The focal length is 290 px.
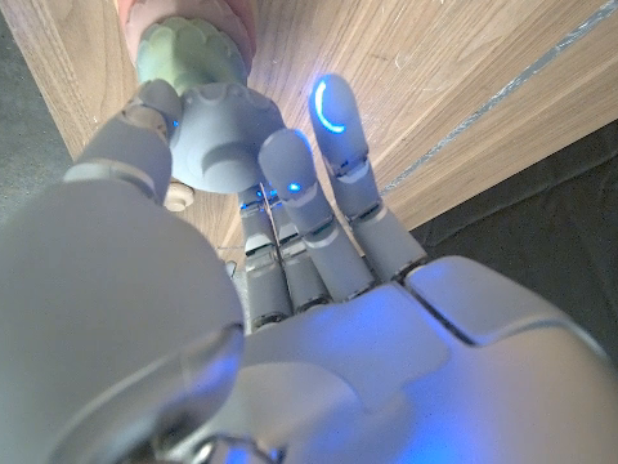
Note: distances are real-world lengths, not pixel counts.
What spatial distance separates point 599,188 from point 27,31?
0.707 metres

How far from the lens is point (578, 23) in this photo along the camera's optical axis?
0.276m

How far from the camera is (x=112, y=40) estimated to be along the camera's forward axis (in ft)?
0.720

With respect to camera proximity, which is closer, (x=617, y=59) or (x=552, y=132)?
(x=617, y=59)

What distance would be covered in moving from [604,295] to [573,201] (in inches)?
5.64

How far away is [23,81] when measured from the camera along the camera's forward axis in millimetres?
909

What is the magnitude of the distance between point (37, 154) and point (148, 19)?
3.862 ft

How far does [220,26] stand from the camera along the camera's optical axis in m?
0.168

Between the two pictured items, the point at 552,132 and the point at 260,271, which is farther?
the point at 552,132

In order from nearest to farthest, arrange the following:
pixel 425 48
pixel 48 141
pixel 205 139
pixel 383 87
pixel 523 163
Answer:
pixel 205 139 → pixel 425 48 → pixel 383 87 → pixel 523 163 → pixel 48 141

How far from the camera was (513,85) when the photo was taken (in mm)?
340

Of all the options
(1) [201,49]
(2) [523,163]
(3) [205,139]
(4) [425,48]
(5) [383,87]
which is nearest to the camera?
(3) [205,139]

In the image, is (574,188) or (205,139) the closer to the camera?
(205,139)

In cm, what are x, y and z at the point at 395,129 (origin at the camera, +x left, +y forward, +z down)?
(-11.3, 37.9, -12.2)

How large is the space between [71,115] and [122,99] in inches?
2.26

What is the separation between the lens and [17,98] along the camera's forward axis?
91.3 centimetres

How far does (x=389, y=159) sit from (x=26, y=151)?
120.0 centimetres

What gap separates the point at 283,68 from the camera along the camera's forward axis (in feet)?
0.875

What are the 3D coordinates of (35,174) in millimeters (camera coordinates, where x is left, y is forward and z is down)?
(958, 1005, -183)

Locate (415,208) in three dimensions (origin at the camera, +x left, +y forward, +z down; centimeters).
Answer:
(-23.7, 64.8, -4.8)

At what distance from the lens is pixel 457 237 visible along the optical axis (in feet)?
2.212

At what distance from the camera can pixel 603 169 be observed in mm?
456

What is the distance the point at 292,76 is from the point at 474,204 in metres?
0.531
